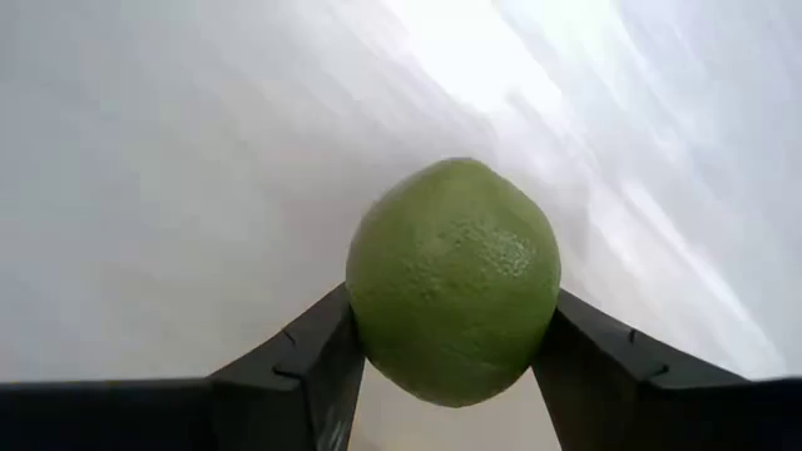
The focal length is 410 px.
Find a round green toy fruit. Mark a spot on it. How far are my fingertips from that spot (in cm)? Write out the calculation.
Where the fingertips would meet: pixel (444, 296), depth: about 10.9 cm
Round green toy fruit: pixel (453, 269), depth: about 7.5 cm
Ahead = object depth - fingertip depth = 7.5 - 10.9 = -3.4 cm
Right of the fingertips: about -0.2 cm
Down from the fingertips: about -1.1 cm
Total distance = sqrt(ahead^2 + right^2 + down^2) = sqrt((-3.4)^2 + (-0.2)^2 + (-1.1)^2) = 3.6 cm
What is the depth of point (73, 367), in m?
0.197
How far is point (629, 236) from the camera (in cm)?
15.6
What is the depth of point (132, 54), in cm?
16.1
